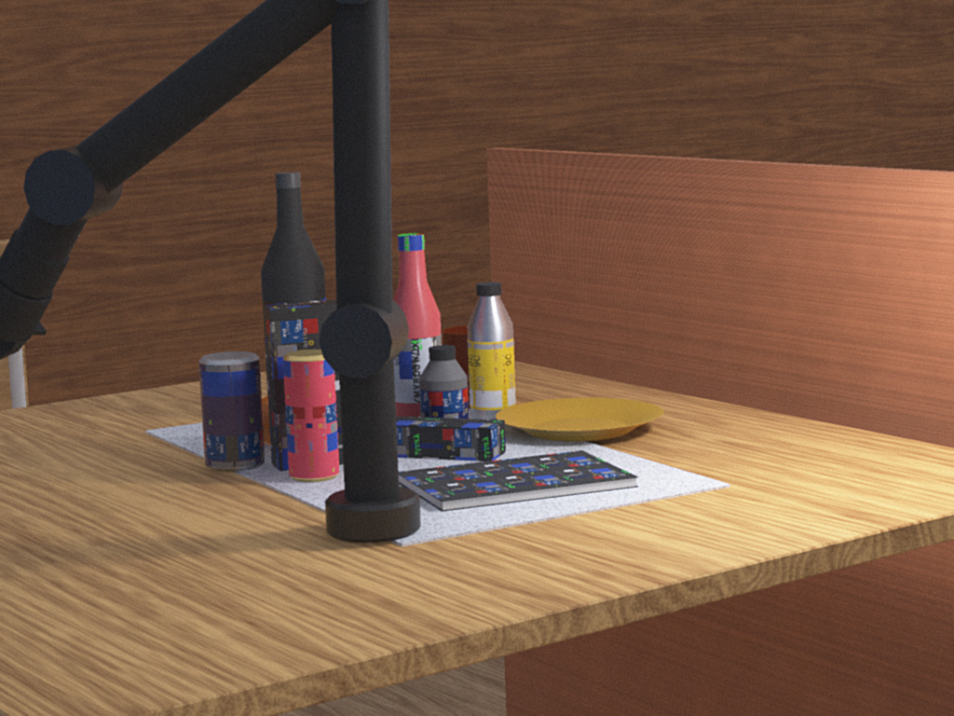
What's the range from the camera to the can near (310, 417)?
Roughly 6.8 feet.

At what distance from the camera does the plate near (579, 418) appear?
The plate near (579, 418) sits about 7.8 feet away.

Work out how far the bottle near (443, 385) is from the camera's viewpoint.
It's about 7.3 feet away.

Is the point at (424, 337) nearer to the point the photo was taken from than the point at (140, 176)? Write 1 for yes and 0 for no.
1

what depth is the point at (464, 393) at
7.4 feet or so.

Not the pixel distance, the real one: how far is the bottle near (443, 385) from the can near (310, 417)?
Around 0.7 feet.

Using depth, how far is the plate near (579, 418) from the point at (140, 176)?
8.7 feet or so.

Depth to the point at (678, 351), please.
It's 8.8 feet away.

